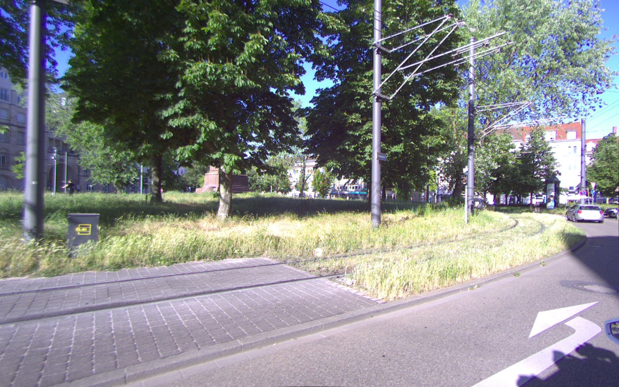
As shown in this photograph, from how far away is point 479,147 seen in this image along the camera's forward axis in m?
29.6

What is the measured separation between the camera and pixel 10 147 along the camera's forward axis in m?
58.8

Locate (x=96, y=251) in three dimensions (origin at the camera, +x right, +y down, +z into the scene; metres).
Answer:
(-4.37, 1.08, 6.45)

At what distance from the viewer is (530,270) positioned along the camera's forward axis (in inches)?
270

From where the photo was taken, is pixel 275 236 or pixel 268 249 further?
pixel 275 236

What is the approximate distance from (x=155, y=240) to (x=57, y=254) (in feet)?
5.95

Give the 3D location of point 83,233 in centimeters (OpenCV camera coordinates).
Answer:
(-481, 77, 669)

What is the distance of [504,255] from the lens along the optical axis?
295 inches

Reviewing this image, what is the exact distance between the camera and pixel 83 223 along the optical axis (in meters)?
6.73

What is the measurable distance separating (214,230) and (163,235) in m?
2.11

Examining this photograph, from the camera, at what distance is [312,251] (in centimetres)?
855

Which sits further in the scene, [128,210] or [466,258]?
[128,210]

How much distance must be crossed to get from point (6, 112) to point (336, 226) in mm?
75958

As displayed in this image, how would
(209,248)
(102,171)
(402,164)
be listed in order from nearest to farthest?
(209,248) → (402,164) → (102,171)

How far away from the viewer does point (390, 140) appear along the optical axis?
18095 mm

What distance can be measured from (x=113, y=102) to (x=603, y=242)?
1761 centimetres

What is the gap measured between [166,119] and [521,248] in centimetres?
1103

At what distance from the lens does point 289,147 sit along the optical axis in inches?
490

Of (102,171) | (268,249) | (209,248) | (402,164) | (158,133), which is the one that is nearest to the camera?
(209,248)

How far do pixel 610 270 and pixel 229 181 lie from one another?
11071 millimetres

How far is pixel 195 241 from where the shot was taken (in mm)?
7650

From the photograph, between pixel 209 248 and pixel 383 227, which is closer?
pixel 209 248

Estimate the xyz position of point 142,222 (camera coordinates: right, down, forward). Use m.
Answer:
(-5.10, 0.77, 9.55)
